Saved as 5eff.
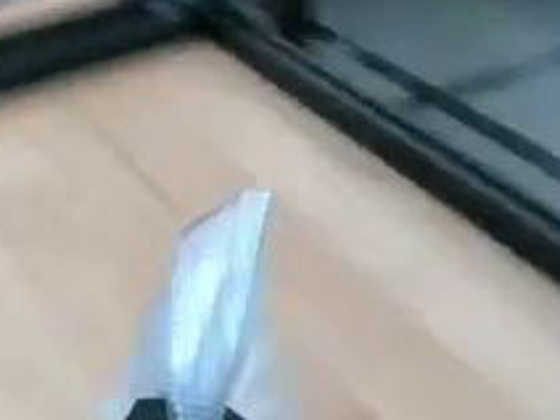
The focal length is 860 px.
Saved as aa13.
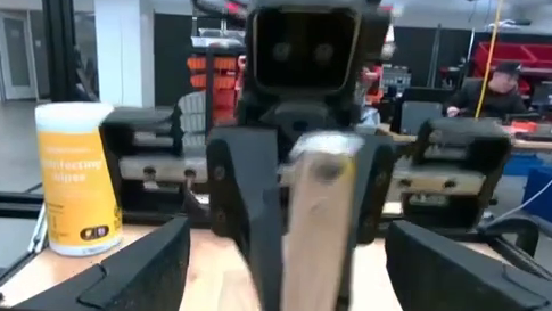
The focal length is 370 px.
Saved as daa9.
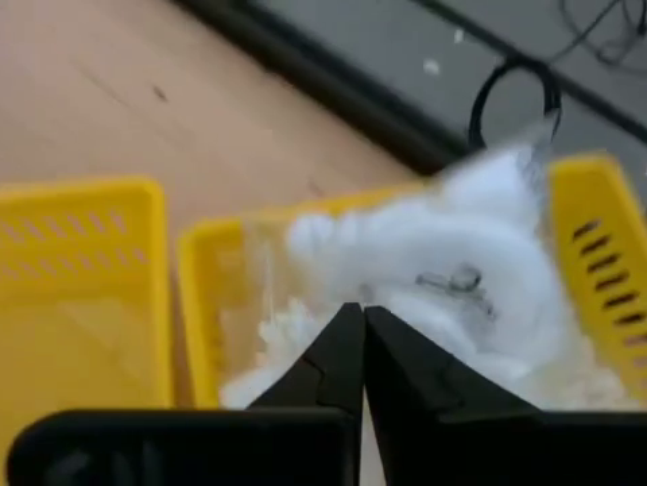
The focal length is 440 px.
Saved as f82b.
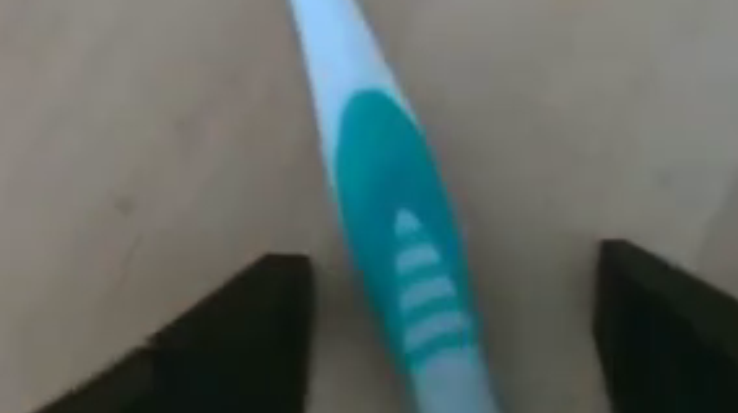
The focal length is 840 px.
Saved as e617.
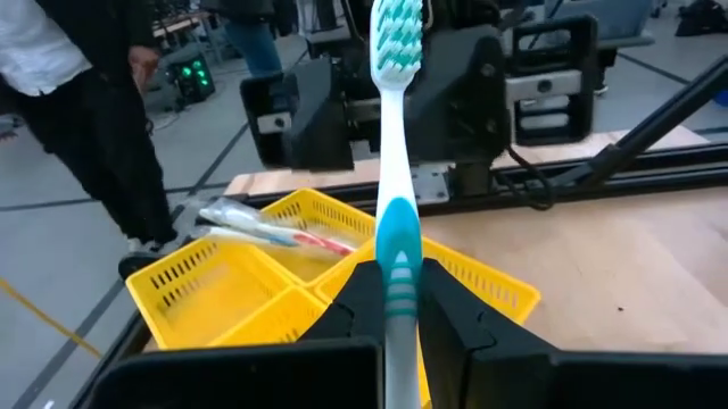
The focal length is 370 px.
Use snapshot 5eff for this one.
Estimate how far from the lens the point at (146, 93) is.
57.0 cm.
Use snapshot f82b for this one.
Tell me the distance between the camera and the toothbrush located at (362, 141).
Its depth is about 9.1 cm.
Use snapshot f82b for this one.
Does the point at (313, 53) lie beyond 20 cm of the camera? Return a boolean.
False
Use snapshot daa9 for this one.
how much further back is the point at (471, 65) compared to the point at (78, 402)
111.0 cm, approximately.
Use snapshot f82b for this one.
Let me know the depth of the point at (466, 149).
About 9.2 cm from the camera.
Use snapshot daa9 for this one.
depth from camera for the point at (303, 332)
Roughly 11.6 cm.
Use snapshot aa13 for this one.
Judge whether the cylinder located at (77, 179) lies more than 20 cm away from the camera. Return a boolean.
True
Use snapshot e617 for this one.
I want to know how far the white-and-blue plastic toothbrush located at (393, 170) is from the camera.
The camera is 10.1 cm from the white-and-blue plastic toothbrush located at (393, 170).
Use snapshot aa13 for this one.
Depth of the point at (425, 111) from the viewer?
Close to 215.3 cm.
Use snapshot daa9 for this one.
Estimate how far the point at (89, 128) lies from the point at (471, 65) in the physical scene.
About 127.9 cm.
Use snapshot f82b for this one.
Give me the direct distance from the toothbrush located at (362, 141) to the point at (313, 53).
1.1 cm or so.
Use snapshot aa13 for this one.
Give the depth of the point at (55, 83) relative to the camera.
The camera is 55.3 cm from the point at (55, 83).
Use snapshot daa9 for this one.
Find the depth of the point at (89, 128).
About 20.6 cm from the camera.
